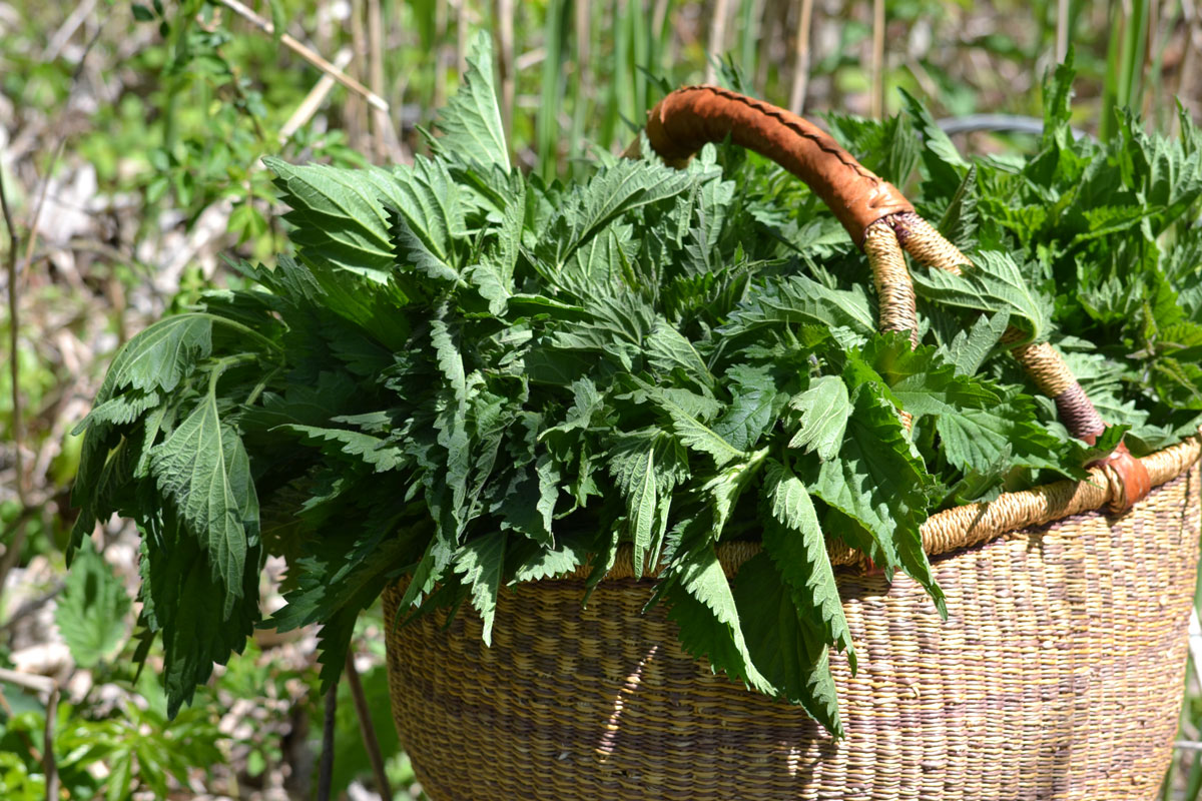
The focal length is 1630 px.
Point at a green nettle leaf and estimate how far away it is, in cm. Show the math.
Location: (879, 487)
Edge pixels: (853, 395), (943, 614)
Size in pixels = √((943 − 853)² + (614 − 395)²) = 237 px
Actual size ≈ 9.2 cm
Distance from the camera = focal length × actual size ÷ size in pixels = 1630 × 9.2 ÷ 237 = 63.3 cm
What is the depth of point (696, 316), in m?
0.702
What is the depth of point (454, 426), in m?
0.645
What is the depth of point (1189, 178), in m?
0.767
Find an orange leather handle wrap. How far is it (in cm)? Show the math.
Location: (776, 144)
Edge pixels: (661, 101), (912, 209)
Size in pixels = √((912 − 661)² + (209 − 101)²) = 273 px
Actual size ≈ 12.1 cm
Distance from the camera = focal length × actual size ÷ size in pixels = 1630 × 12.1 ÷ 273 = 72.2 cm
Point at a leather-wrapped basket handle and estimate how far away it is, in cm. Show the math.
Location: (872, 236)
Edge pixels: (678, 89), (1150, 486)
Size in pixels = √((1150 − 678)² + (486 − 89)²) = 617 px
Actual size ≈ 26.6 cm
Distance from the camera = focal length × actual size ÷ size in pixels = 1630 × 26.6 ÷ 617 = 70.3 cm
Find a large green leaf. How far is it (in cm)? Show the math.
Location: (210, 490)
Edge pixels: (191, 414), (236, 598)
Size in pixels = √((236 − 191)² + (598 − 414)²) = 189 px
Actual size ≈ 7.8 cm
Distance from the camera = focal length × actual size ÷ size in pixels = 1630 × 7.8 ÷ 189 = 67.3 cm
